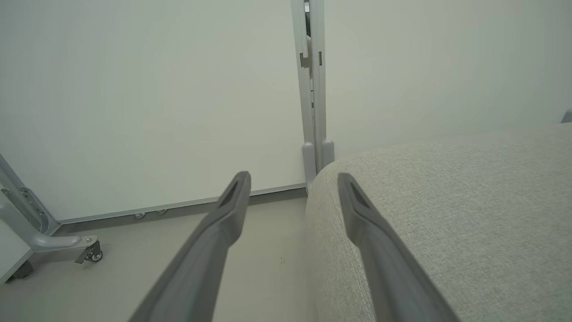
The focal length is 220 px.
does the camera sit more than 40 centimeters from the grey post at (313, 89)
Return a boolean.
Answer:
true
Where along the depth axis is the seat at (447, 201), counting from the camera? Roughly is fine.
Answer:
25 centimeters
Do you think the spot at pixel (95, 17) or the spot at pixel (386, 130) is closer to the camera?
Answer:
the spot at pixel (95, 17)
Work out whether the spot at pixel (405, 124) or the spot at pixel (206, 260) is the more distant one.
Answer:
the spot at pixel (405, 124)
How much distance lies between the spot at pixel (279, 101) and the grey post at (313, 89), point to point? Roughly is fine.
Answer:
11 centimeters
